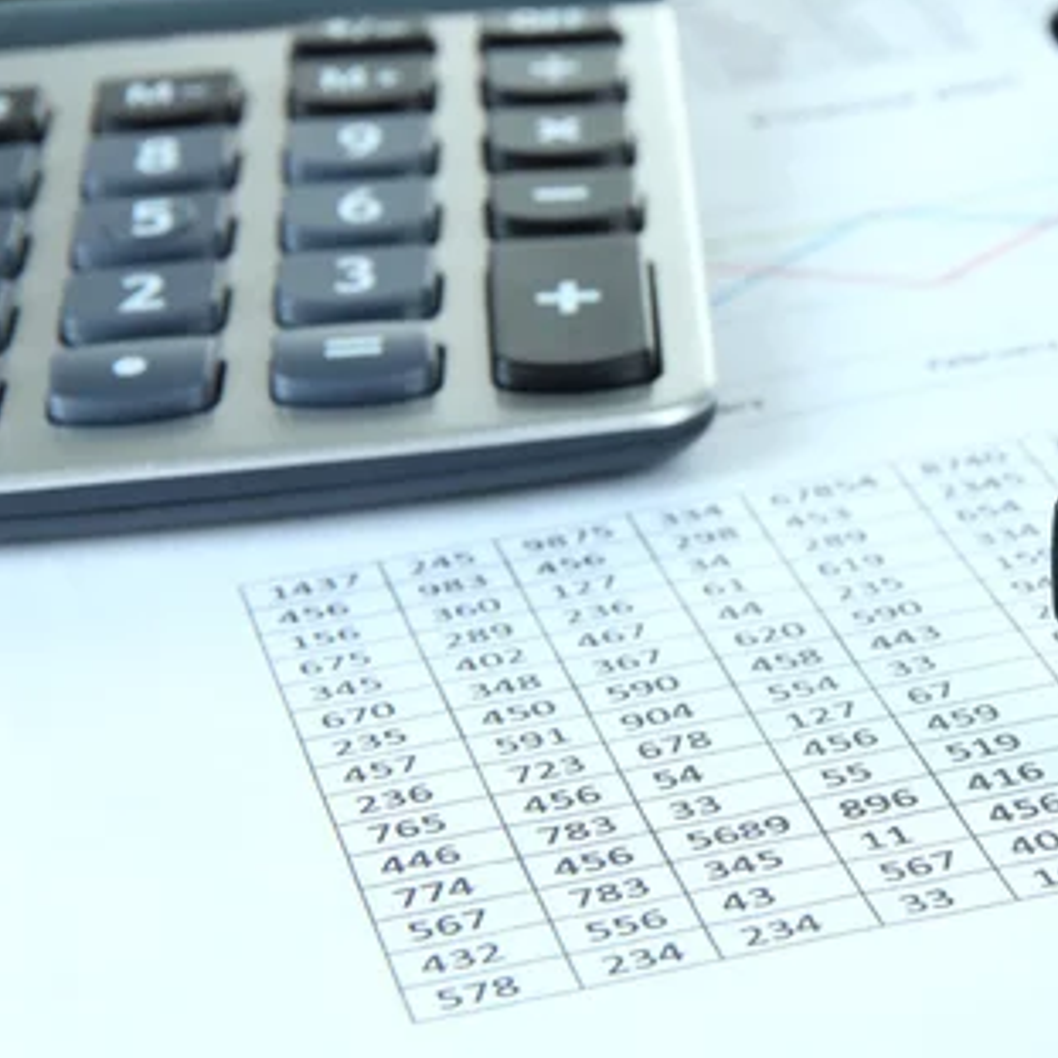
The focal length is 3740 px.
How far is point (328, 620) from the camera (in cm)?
31.0
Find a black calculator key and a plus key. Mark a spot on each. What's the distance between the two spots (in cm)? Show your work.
Black calculator key: at (134, 382), depth ≈ 31.4 cm
Plus key: at (569, 314), depth ≈ 32.4 cm
Difference across the image ≈ 3.6 cm
Depth difference = 32.4 - 31.4 = 1.0 cm
Total distance = √(difference across the image² + depth difference²) = √(3.6² + 1.0²) = 3.7 cm
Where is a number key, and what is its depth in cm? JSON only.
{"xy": [144, 304], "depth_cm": 32.4}
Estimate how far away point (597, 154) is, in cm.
34.6
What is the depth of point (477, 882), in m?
0.28
